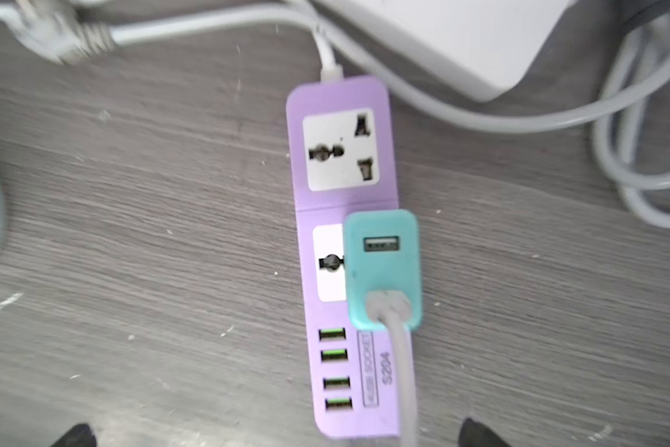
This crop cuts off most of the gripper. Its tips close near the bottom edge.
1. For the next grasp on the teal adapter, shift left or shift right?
Right.
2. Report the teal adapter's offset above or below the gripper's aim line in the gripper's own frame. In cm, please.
Up: 1.3 cm.
